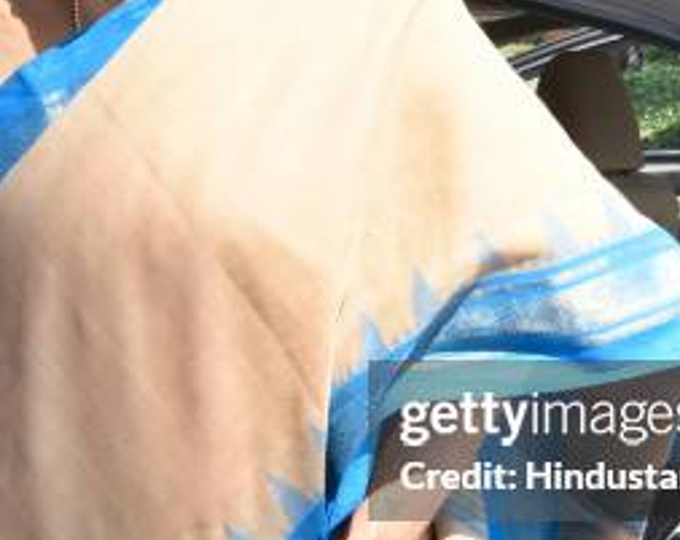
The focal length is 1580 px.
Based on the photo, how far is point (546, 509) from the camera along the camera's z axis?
1.56 metres

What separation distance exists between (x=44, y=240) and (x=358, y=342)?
298 millimetres

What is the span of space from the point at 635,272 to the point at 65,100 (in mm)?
533

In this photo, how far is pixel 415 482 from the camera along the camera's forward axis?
4.71 ft

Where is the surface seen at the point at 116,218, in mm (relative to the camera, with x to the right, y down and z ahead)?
(-193, -44, 1359)

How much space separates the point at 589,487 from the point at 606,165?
106cm

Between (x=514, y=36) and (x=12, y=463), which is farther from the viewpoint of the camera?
(x=514, y=36)

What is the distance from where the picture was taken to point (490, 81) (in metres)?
1.37

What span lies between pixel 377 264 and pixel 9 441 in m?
0.39

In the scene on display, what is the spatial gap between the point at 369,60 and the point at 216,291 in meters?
0.24

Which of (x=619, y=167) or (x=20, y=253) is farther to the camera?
(x=619, y=167)

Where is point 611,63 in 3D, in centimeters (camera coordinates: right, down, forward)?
(42, -32, 249)

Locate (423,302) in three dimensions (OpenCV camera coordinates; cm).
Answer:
(7, 3, 135)

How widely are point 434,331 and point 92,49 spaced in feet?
1.33

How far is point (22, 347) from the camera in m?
1.43

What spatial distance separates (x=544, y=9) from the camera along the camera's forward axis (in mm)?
2002

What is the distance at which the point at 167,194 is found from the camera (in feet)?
4.39

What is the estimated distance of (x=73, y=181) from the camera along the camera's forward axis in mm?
1390

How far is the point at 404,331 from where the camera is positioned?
136cm

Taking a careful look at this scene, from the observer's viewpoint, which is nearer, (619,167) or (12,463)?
(12,463)

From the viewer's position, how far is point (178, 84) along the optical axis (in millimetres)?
1363
